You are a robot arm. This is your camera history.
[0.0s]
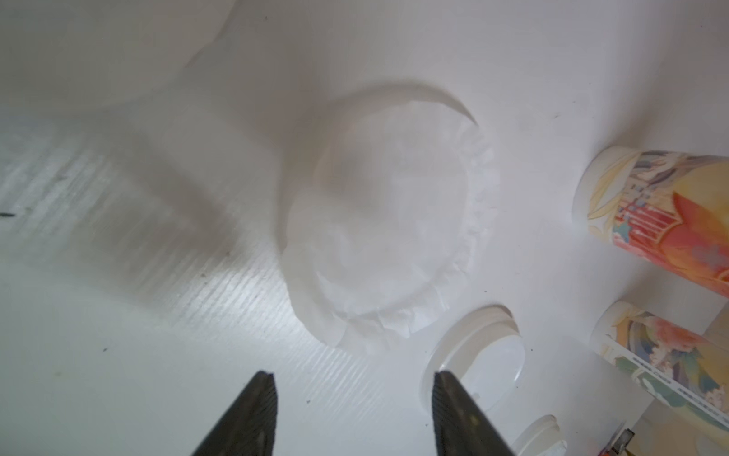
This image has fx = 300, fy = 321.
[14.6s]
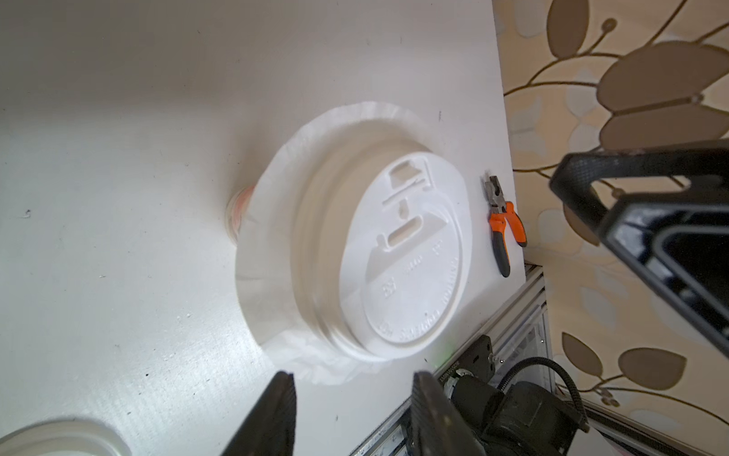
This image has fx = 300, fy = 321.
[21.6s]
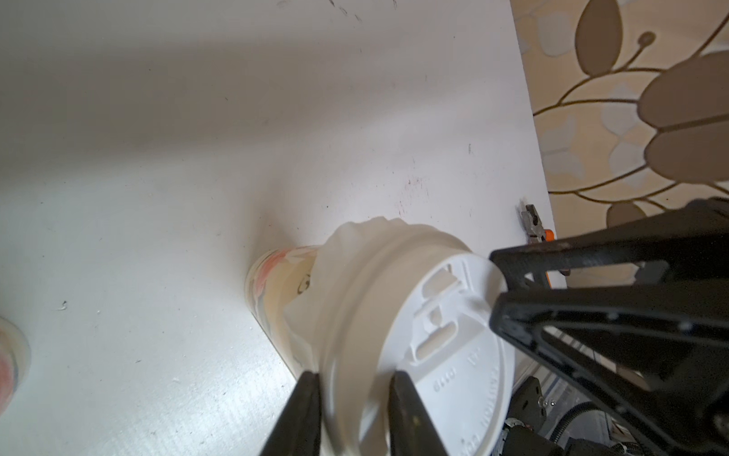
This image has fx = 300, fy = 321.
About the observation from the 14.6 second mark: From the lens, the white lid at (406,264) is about 128 mm away.
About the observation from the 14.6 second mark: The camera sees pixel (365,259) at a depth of 114 mm.
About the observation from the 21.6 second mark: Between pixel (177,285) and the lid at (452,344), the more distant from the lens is pixel (177,285).
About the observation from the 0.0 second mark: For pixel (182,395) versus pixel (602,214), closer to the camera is pixel (182,395).
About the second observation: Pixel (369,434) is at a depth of 366 mm.
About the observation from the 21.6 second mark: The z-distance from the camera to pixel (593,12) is 437 mm.
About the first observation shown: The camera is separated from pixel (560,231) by 224 mm.
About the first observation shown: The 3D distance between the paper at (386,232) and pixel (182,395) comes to 111 mm.
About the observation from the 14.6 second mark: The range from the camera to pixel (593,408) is 639 mm.
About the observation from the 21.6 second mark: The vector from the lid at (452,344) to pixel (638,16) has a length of 539 mm.
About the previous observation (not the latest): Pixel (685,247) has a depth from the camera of 108 mm.
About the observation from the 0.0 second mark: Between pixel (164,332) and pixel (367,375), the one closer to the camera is pixel (164,332).
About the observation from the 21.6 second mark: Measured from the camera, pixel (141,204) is 199 mm away.
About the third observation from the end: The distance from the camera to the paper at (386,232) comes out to 147 mm.
